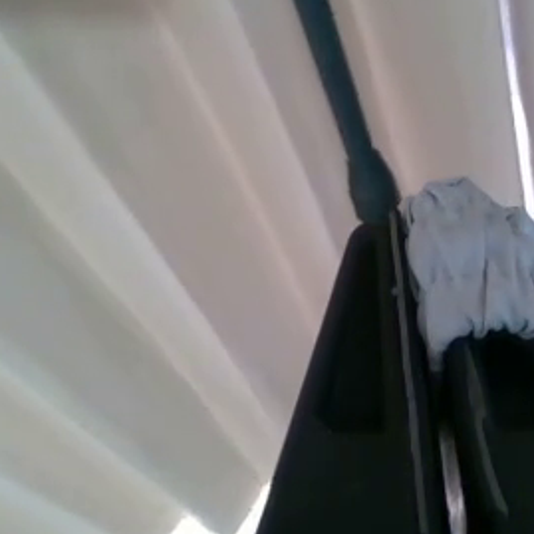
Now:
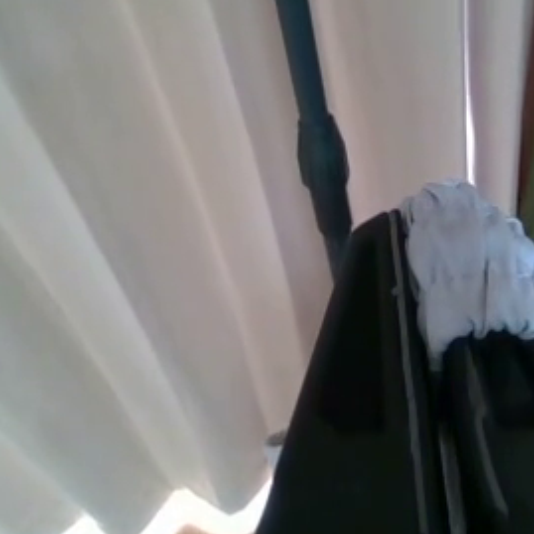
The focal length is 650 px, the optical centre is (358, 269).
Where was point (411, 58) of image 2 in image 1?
[456, 62]
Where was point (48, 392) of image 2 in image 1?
[141, 403]
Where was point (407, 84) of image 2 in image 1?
[454, 87]
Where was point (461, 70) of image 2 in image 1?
[507, 69]
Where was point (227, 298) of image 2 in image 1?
[298, 306]
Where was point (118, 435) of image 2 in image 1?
[208, 438]
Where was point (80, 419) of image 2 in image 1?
[172, 426]
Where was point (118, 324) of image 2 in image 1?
[197, 339]
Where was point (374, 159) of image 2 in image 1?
[428, 162]
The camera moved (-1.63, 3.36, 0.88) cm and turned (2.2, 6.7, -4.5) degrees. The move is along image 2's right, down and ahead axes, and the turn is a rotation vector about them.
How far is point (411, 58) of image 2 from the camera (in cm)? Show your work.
Match in image 1: (456, 62)
Lens distortion: small
Without the rotation = (456, 62) rotated by (-2.2, -6.7, 4.5) degrees = (393, 97)
Shift in y = 97 - 58 = 39 px
Pixels from centre = 97 - 269 = -172 px
Depth = (focal length * move down - pixels from centre * move ahead) / shift = (650 * 3.36 - (-172) * 0.88) / 39 = (2184 - (-151.36)) / 39 = 2335.36 / 39 = 59.9 cm
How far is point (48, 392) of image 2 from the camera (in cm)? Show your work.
Match in image 1: (141, 403)
Lens distortion: small
Without the rotation = (141, 403) rotated by (-2.2, -6.7, 4.5) degrees = (39, 415)
Shift in y = 415 - 392 = 23 px
Pixels from centre = 415 - 269 = 146 px
Depth = (focal length * move down - pixels from centre * move ahead) / shift = (650 * 3.36 - 146 * 0.88) / 23 = (2184 - 128.48) / 23 = 2055.52 / 23 = 89.4 cm
